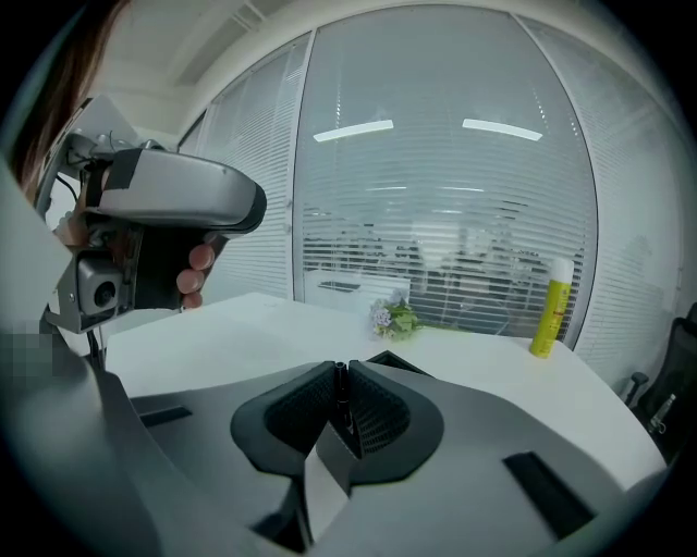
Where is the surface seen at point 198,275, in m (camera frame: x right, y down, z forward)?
(-0.090, -0.002, 0.079)

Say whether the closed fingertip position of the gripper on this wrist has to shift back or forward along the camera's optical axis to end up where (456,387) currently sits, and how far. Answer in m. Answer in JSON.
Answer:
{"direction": "back", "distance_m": 0.044}

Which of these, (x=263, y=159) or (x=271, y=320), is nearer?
(x=271, y=320)

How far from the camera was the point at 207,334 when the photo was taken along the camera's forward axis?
35.9cm

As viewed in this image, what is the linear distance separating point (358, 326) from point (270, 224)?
53.4 cm

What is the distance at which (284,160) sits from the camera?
0.558 m

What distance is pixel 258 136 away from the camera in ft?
1.955

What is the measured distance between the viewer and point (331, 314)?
0.521 metres

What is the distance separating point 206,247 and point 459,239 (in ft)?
1.654

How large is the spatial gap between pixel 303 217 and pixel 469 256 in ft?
1.809

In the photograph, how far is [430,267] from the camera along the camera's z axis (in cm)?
43.7

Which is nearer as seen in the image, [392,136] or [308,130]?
[392,136]

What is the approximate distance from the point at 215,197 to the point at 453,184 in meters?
0.519

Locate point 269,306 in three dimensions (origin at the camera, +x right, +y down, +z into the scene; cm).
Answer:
(-29.1, 10.3, 56.9)

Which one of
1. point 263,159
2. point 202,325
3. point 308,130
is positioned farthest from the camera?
point 263,159

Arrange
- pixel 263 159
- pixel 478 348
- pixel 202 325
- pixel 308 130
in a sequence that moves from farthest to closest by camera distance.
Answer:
pixel 263 159
pixel 308 130
pixel 202 325
pixel 478 348

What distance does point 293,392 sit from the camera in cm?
6.7

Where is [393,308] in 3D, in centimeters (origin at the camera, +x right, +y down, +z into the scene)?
(11.4, 7.6, 40.4)

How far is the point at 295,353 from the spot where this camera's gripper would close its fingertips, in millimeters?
275

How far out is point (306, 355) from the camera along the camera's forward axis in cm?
33.0

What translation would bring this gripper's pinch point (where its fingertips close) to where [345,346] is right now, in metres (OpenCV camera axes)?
(0.001, 0.105, 0.260)

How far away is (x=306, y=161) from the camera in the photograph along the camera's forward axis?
52.4 centimetres

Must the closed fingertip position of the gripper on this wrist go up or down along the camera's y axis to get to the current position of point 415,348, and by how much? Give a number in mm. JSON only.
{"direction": "down", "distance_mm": 112}

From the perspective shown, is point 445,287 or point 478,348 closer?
point 478,348

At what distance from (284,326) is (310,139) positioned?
66.0 centimetres

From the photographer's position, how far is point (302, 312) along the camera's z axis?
53.1 centimetres

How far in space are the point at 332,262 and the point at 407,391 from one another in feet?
1.663
